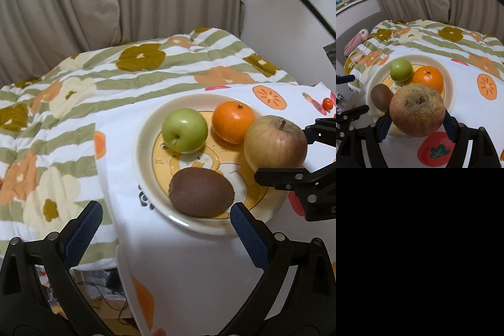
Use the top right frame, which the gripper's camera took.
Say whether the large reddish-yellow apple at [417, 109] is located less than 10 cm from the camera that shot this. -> yes
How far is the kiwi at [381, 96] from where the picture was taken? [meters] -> 0.139
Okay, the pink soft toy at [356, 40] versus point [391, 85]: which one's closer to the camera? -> point [391, 85]
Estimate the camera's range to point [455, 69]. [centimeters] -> 20.3
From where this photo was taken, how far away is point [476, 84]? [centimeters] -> 17.2
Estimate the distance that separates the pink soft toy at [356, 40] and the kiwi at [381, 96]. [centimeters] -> 95.1
